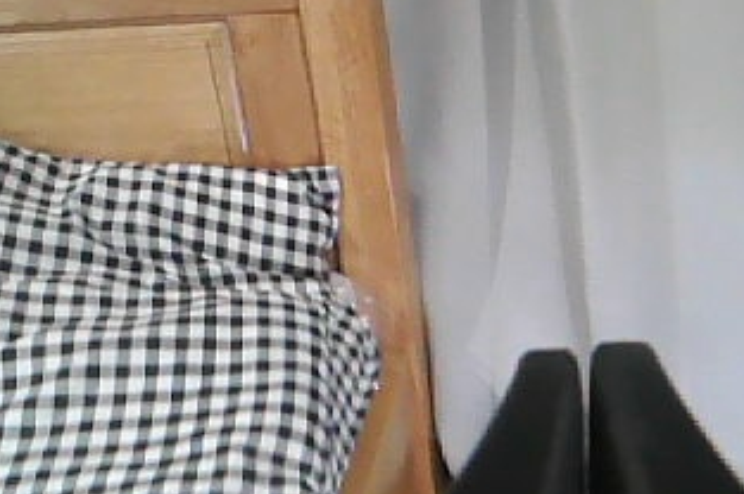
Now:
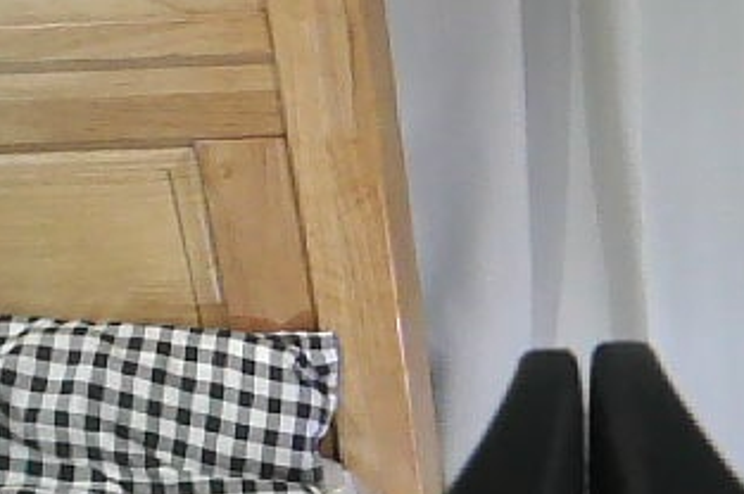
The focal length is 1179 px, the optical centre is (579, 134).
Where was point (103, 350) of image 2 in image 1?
[158, 180]
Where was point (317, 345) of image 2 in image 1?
[323, 177]
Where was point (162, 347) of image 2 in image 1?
[204, 179]
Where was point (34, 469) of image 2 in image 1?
[111, 262]
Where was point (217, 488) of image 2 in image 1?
[251, 278]
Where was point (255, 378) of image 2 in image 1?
[276, 201]
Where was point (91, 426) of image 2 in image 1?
[153, 233]
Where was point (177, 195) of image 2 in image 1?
[212, 61]
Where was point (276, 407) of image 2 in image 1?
[294, 223]
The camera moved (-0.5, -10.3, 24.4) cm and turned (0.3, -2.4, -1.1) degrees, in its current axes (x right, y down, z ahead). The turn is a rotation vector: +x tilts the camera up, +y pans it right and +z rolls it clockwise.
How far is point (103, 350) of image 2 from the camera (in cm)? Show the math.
Same point in image 1: (158, 180)
Lens distortion: small
Without the rotation = (158, 180) rotated by (-0.3, 2.4, 1.1) degrees = (212, 178)
Parallax in y = 178 - 350 = -172 px
Pixels from centre = 178 - 134 = 44 px
Depth = (focal length * move down - pixels from centre * move ahead) / parallax = (1179 * (-10.3) - 44 * 24.4) / (-172) = (-12143.7 - 1073.6) / (-172) = -13217.3 / (-172) = 76.8 cm
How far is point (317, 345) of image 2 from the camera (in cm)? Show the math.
Same point in image 1: (323, 177)
Lens distortion: small
Without the rotation = (323, 177) rotated by (-0.3, 2.4, 1.1) degrees = (373, 178)
Parallax in y = 178 - 345 = -167 px
Pixels from centre = 178 - 134 = 44 px
Depth = (focal length * move down - pixels from centre * move ahead) / parallax = (1179 * (-10.3) - 44 * 24.4) / (-167) = (-12143.7 - 1073.6) / (-167) = -13217.3 / (-167) = 79.1 cm
